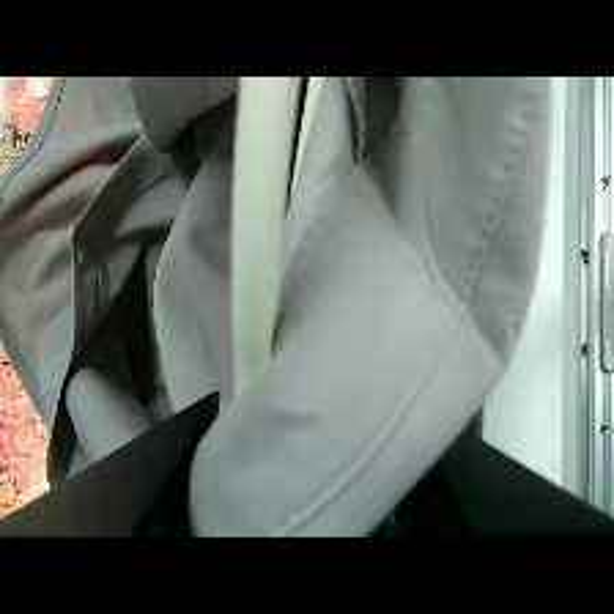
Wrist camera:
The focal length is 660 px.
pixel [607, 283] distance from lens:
46.9 cm
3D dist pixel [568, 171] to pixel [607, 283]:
8.6 cm
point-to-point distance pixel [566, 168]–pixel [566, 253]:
6.2 cm
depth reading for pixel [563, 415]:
46.6 cm
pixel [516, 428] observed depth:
45.9 cm
